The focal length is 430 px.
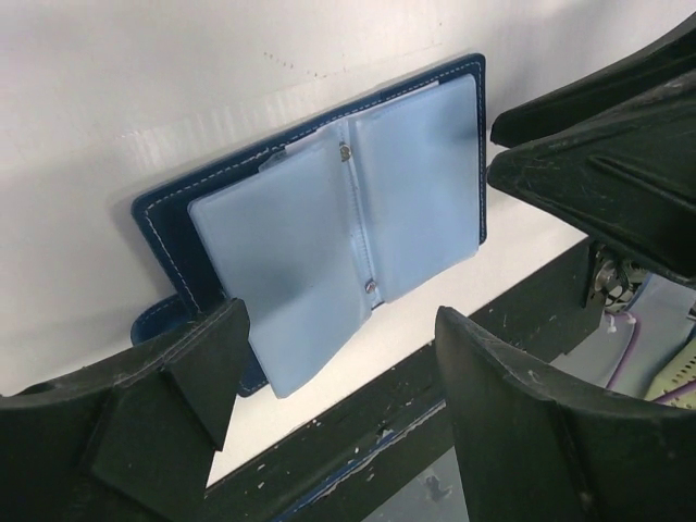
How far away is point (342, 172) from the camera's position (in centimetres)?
16.9

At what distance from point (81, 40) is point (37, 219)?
5.2cm

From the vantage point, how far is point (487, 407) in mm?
87

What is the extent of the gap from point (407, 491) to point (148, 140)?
0.321m

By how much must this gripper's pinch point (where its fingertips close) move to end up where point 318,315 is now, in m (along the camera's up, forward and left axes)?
(-0.006, 0.035, 0.010)

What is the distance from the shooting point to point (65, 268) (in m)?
0.133

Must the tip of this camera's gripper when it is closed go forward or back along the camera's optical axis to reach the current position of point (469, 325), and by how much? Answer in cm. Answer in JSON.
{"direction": "back", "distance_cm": 3.4}

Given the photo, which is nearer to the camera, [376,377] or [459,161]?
[459,161]

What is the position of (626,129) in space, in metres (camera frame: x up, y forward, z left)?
(0.045, 0.141, -0.092)

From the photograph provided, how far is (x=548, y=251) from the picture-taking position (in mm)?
310

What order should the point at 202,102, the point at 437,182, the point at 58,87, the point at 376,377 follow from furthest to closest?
the point at 376,377 → the point at 437,182 → the point at 202,102 → the point at 58,87

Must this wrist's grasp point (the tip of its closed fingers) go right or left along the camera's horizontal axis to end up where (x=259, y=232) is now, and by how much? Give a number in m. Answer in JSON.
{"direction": "left", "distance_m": 0.029}

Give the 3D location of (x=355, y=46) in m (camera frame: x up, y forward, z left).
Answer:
(0.081, 0.157, -0.001)

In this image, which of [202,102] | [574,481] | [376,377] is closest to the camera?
[574,481]

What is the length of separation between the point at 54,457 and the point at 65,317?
100 mm

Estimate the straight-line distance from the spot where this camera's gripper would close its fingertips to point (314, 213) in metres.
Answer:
0.041

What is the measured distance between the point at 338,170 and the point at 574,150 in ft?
0.284

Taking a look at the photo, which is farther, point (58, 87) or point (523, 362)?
point (58, 87)

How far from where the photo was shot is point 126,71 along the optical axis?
0.396ft

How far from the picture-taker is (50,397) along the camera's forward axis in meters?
0.065

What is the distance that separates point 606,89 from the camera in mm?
180

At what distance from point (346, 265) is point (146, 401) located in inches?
4.75

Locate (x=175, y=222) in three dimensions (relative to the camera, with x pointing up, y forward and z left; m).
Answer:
(0.014, 0.144, 0.060)

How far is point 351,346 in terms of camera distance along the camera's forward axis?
229 millimetres

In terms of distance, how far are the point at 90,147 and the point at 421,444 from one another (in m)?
0.289

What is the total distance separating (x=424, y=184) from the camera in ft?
0.649

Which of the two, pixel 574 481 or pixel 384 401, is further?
pixel 384 401
